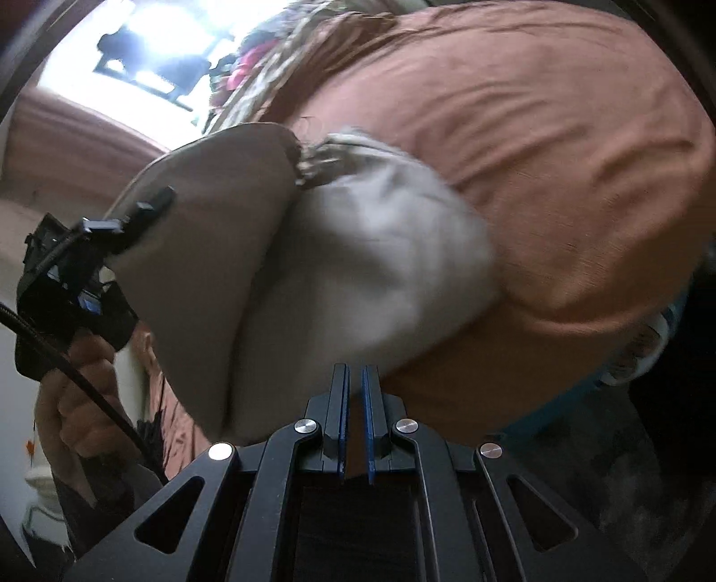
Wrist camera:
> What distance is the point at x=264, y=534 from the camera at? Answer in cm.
4.2
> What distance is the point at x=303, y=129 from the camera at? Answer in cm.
52.9
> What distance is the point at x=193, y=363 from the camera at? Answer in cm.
13.1
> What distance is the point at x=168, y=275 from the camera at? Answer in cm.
11.9
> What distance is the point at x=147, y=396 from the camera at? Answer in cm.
93.9
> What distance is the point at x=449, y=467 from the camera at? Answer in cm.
6.2
